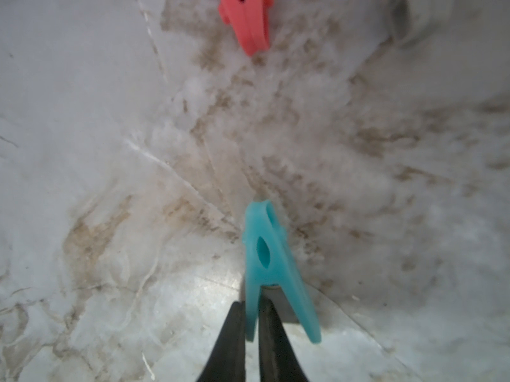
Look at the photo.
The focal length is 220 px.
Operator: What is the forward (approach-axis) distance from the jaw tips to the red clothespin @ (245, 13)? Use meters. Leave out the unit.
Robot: 0.011
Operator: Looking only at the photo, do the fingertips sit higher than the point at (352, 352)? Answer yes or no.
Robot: yes
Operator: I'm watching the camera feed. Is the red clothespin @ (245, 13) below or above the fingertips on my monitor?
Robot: above
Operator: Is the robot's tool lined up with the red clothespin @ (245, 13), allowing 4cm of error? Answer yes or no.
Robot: no
